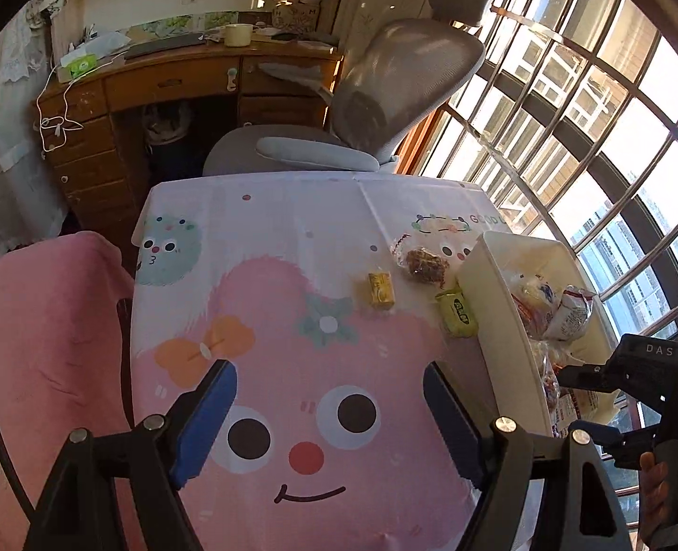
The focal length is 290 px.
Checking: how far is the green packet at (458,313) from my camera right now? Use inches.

13.9 inches

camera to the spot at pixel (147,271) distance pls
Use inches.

11.9 inches

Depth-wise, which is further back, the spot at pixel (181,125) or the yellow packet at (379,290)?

the spot at pixel (181,125)

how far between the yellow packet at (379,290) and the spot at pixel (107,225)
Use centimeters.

134.3 centimeters

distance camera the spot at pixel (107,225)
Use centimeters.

102.9 centimeters

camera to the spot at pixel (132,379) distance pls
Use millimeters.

233 millimeters

